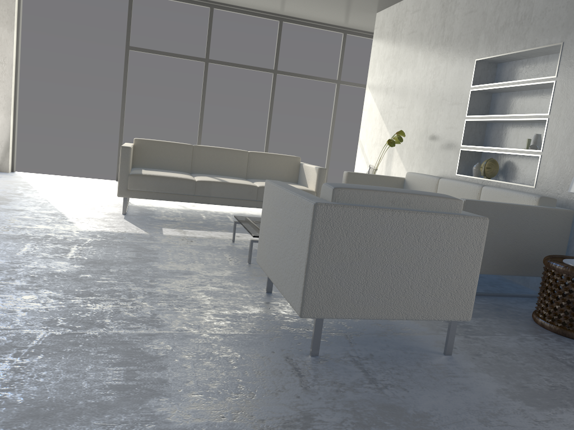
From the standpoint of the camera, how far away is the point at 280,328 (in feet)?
7.02

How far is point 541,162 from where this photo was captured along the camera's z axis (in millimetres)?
3421

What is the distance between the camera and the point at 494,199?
3.49 meters

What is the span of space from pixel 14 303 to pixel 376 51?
17.0ft

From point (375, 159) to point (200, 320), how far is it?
417 centimetres

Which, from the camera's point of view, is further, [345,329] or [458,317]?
[345,329]

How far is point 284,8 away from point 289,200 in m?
5.13

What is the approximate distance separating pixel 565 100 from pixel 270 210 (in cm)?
223

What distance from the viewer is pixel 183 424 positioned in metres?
1.36

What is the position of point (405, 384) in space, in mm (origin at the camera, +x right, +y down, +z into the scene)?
(420, 602, 1759)

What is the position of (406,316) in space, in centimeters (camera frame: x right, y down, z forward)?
(47, 40, 197)

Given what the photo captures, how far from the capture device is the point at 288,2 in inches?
243

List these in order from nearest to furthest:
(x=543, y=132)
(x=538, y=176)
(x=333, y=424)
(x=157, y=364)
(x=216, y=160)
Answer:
1. (x=333, y=424)
2. (x=157, y=364)
3. (x=538, y=176)
4. (x=543, y=132)
5. (x=216, y=160)

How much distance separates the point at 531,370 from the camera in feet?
6.64

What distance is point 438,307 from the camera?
78.6 inches

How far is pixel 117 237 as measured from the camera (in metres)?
3.46

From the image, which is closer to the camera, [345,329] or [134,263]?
[345,329]

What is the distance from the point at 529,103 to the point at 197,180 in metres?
2.81

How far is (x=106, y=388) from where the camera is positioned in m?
1.50

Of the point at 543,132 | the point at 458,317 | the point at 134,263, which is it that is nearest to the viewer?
the point at 458,317

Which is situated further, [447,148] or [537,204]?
[447,148]

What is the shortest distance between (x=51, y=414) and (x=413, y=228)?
134 cm

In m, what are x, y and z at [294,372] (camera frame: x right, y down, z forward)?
(0.02, 0.56, 1.75)
